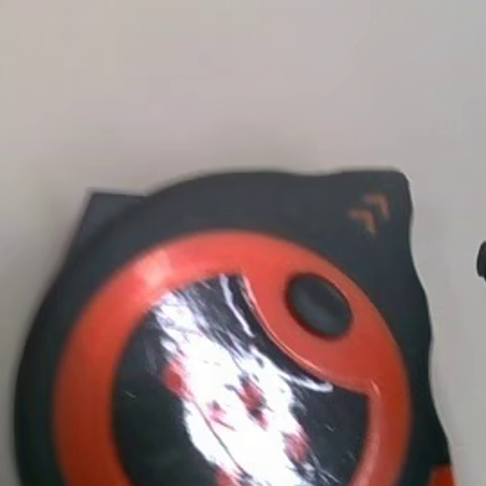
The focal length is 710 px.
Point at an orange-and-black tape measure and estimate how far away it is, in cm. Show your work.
Pixel: (231, 443)
Edges: (16, 407), (430, 401)
Size in pixels = √((430 - 16)² + (407 - 401)²) = 414 px
Physical size ≈ 5.5 cm
Depth = focal length × physical size / size in pixels = 710 × 5.5 / 414 = 9.4 cm
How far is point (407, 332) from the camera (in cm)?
10.0
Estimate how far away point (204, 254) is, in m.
0.096
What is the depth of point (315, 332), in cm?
9.5
